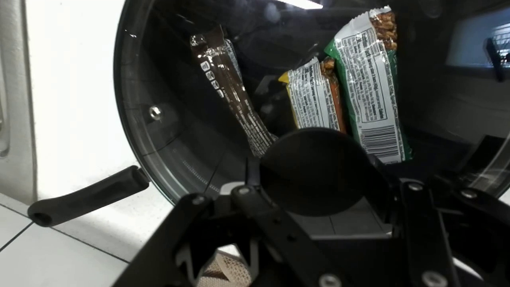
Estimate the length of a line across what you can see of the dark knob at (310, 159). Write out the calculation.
Physical size: about 5.1 cm
Edges: (296, 131), (338, 212)
Size in the image = sqrt((338 - 296)^2 + (212 - 131)^2) = 91 px
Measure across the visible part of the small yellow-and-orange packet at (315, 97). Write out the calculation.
Physical size: about 3.9 cm
Edges: (290, 102), (339, 93)
Size in the image = sqrt((339 - 290)^2 + (102 - 93)^2) = 50 px
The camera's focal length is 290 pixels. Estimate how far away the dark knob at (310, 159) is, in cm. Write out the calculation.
Distance from the camera = focal length * physical size / size in the image = 290 * 5.1 / 91 = 16.3 cm
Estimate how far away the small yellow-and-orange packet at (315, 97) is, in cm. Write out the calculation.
Distance from the camera = focal length * physical size / size in the image = 290 * 3.9 / 50 = 22.6 cm
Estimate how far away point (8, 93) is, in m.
0.352
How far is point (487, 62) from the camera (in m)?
0.218
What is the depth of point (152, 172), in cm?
25.5
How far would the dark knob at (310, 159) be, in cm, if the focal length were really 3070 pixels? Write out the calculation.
Distance from the camera = focal length * physical size / size in the image = 3070 * 5.1 / 91 = 172.1 cm
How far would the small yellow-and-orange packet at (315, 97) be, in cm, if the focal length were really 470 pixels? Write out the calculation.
Distance from the camera = focal length * physical size / size in the image = 470 * 3.9 / 50 = 36.7 cm
